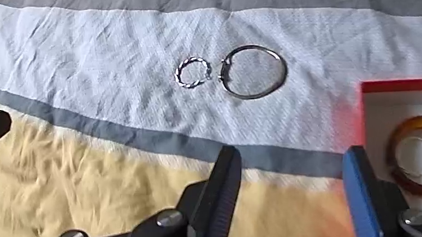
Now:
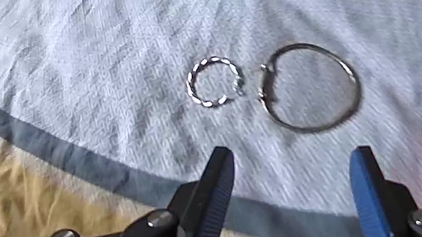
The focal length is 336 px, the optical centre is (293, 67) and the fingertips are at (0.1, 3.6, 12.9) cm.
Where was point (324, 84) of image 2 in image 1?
[262, 69]
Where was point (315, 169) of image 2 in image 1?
[251, 119]
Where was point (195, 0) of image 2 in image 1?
[182, 24]
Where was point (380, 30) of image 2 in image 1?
[304, 32]
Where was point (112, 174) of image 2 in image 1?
[125, 134]
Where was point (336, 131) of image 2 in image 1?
[267, 96]
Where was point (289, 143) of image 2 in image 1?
[236, 105]
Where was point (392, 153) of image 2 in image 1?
[301, 107]
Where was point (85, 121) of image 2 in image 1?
[108, 103]
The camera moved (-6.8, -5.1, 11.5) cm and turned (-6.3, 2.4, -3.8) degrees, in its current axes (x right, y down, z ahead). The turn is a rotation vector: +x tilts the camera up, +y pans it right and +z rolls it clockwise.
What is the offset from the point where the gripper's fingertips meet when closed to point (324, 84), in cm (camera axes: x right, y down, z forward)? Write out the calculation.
Match in image 1: (262, 69)
Lens distortion: small
Without the rotation = (262, 69) rotated by (6.3, -2.4, 3.8) degrees = (249, 29)
Shift in x = 249 - 324 = -75 px
Pixels from centre = 249 - 293 = -44 px
Depth = (focal length × move right - pixels from centre × move ahead) / shift = (336 × (-6.8) - (-44) × 11.5) / (-75) = (-2284.8 - (-506)) / (-75) = -1778.8 / (-75) = 23.7 cm
Right of the camera = (x - centre x) × depth / focal length = (324 - 293) × 23.7 / 336 = 2.2 cm
Down from the camera = (y - centre y) × depth / focal length = (84 - 67) × 23.7 / 336 = 1.2 cm
From the fingertips = (right, down, depth) - fingertips = (2.2, 1.2, 23.7) - (0.1, 3.6, 12.9) = (2.1, -2.4, 10.8) cm
Between the fingers? no
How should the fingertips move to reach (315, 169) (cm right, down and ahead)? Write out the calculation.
Match in image 1: (251, 119)
Lens distortion: small
Without the rotation = (251, 119) rotated by (6.3, -2.4, 3.8) degrees = (235, 79)
Shift in y = 79 - 169 = -90 px
Pixels from centre = 79 - 67 = 12 px
Depth = (focal length × move down - pixels from centre × move ahead) / shift = (336 × (-5.1) - 12 × 11.5) / (-90) = (-1713.6 - 138) / (-90) = -1851.6 / (-90) = 20.6 cm
Right of the camera ≈ 1.4 cm
Down from the camera ≈ 6.5 cm
From the fingertips = (right, down, depth) - fingertips = (1.4, 6.5, 20.6) - (0.1, 3.6, 12.9) = (1.3, 2.9, 7.7) cm
Between the fingers? no
